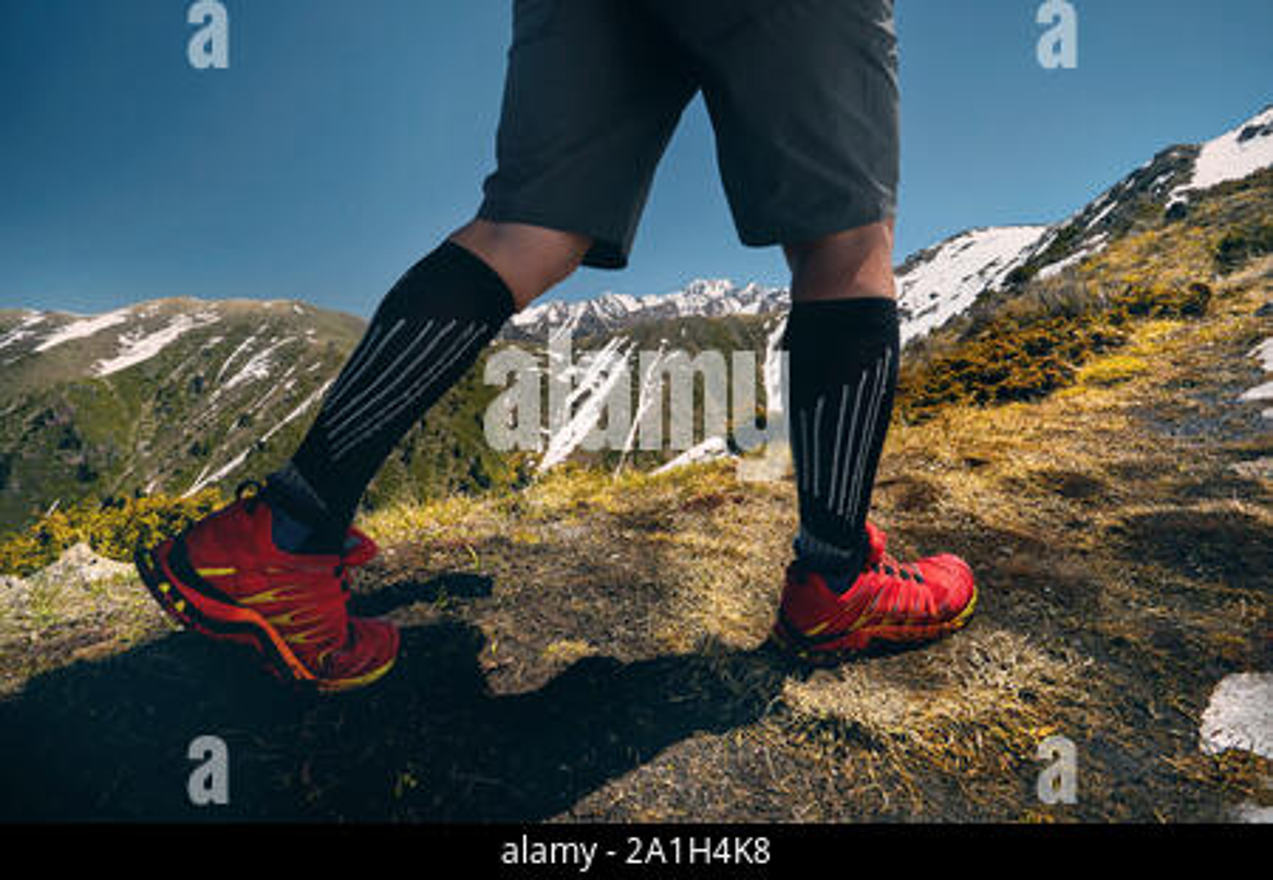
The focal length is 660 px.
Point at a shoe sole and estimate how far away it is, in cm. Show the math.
Position in the image: (233, 623)
Endpoints: (134, 561), (363, 686)
Apparent size = sqrt((363 - 134)^2 + (686 - 561)^2) = 261 px
Real size: about 25.9 cm
Distance = focal length * real size / apparent size = 660 * 25.9 / 261 = 65.5 cm
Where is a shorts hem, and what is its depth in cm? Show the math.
Position in the image: (592, 258)
Endpoints: (482, 205), (626, 258)
Apparent size = sqrt((626 - 482)^2 + (258 - 205)^2) = 153 px
Real size: about 17.5 cm
Distance = focal length * real size / apparent size = 660 * 17.5 / 153 = 75.5 cm
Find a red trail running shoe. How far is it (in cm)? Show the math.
Position in the image: (270, 598)
Endpoints: (159, 544), (391, 660)
Apparent size = sqrt((391 - 159)^2 + (660 - 544)^2) = 259 px
Real size: about 25.8 cm
Distance = focal length * real size / apparent size = 660 * 25.8 / 259 = 65.7 cm
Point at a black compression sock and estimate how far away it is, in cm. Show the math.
Position in the image: (386, 391)
Endpoints: (281, 547), (479, 258)
Apparent size = sqrt((479 - 281)^2 + (547 - 258)^2) = 350 px
Real size: about 34.5 cm
Distance = focal length * real size / apparent size = 660 * 34.5 / 350 = 65.1 cm
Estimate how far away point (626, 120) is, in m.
0.710
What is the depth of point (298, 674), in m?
0.652
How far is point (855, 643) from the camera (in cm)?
74.9
